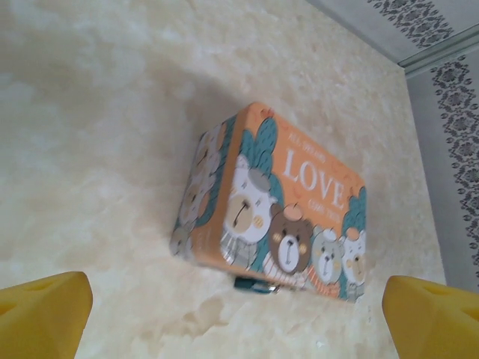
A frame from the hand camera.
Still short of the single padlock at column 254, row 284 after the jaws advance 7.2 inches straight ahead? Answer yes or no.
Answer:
no
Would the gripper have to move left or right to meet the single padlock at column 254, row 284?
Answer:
right
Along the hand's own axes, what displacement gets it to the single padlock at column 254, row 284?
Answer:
0.6 inches right, 4.7 inches down, 4.8 inches forward
